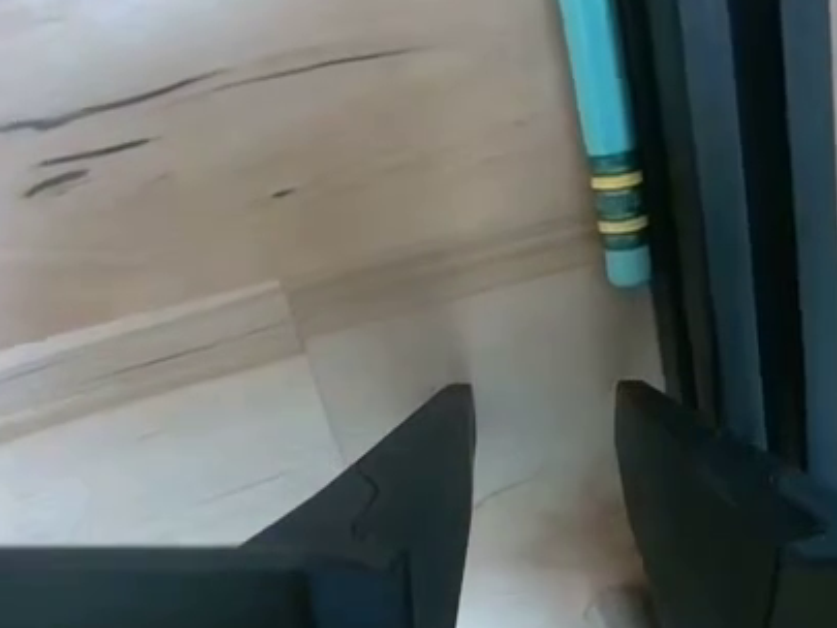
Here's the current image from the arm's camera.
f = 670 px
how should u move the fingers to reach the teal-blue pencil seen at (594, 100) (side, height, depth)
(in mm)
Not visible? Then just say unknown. right by 5 mm, up by 48 mm, back by 1 mm
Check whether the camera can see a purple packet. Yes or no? no
